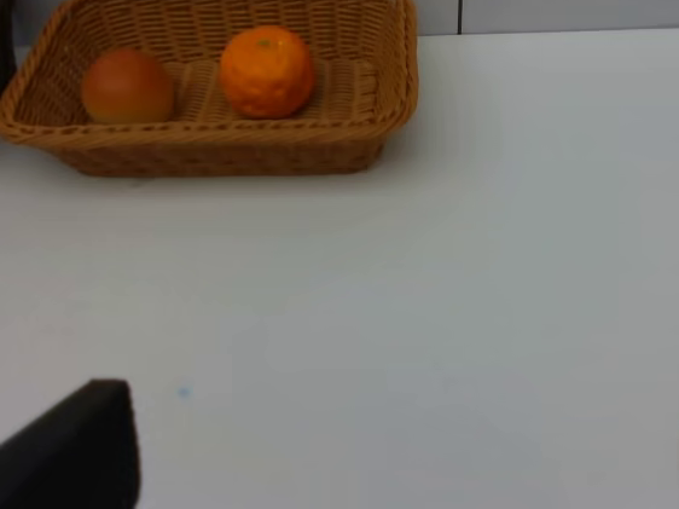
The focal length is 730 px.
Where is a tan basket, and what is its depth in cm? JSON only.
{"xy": [361, 142], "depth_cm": 49.8}
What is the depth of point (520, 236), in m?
0.502
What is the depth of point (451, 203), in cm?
52.6
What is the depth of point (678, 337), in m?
0.442
